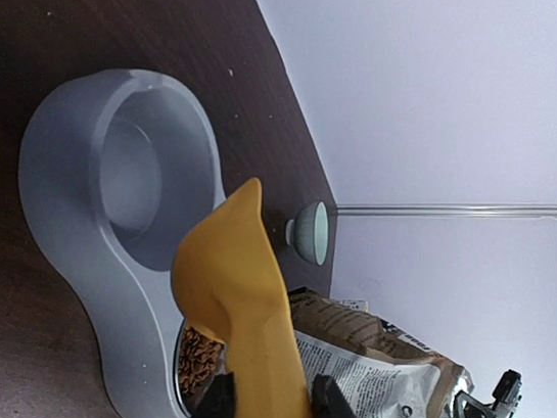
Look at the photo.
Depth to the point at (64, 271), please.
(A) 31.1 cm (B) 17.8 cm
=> (B)
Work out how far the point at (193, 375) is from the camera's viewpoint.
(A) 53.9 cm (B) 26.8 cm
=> (B)
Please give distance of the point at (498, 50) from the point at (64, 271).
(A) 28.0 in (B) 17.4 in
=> (A)
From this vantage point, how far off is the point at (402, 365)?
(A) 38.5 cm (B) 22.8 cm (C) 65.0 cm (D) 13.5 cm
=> (A)
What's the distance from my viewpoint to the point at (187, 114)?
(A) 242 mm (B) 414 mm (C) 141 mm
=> (A)
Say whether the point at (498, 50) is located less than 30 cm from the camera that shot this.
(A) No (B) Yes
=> (A)
